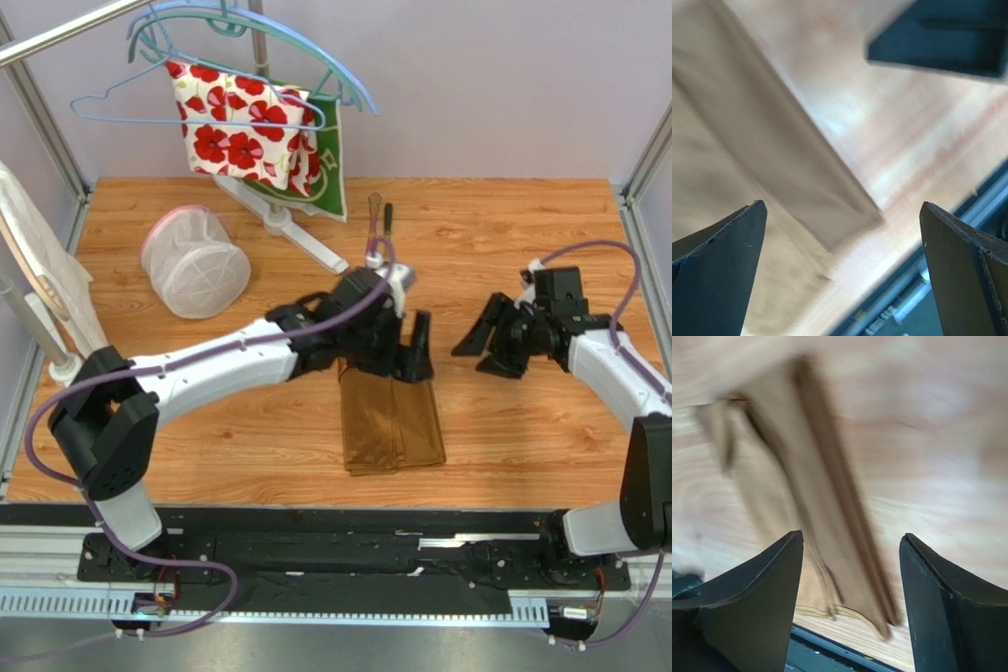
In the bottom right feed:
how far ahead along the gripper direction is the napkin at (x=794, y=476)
11.3 cm

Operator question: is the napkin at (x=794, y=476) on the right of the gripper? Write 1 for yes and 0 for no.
0

